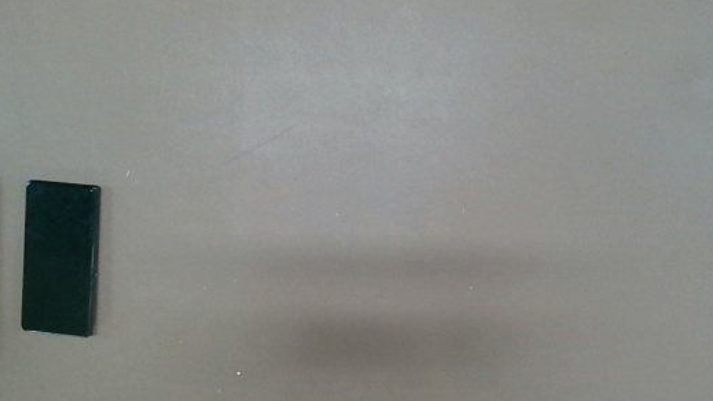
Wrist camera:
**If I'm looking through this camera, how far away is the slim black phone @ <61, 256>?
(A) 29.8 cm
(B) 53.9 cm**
B

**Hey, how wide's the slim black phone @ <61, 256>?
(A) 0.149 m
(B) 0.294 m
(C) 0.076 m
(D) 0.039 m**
C

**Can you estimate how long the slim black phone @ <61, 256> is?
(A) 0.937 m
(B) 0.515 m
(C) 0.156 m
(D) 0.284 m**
C

